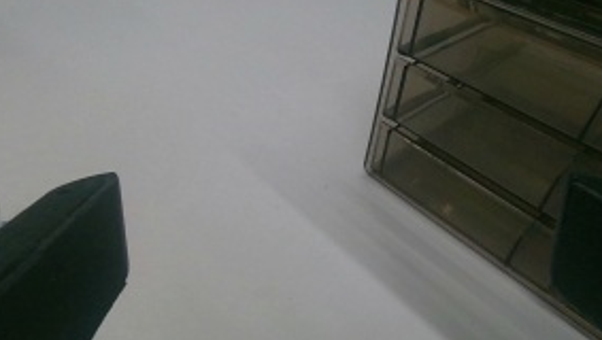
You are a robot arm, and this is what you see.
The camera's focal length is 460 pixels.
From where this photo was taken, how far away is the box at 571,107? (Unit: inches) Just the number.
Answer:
6.0
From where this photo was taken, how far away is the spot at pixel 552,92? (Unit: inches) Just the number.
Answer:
6.2
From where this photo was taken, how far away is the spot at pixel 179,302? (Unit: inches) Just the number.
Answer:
7.1
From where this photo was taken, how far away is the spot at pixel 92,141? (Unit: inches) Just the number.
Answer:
9.8
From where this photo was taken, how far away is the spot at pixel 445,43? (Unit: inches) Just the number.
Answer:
7.0
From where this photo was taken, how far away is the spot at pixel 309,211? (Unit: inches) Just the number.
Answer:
8.6
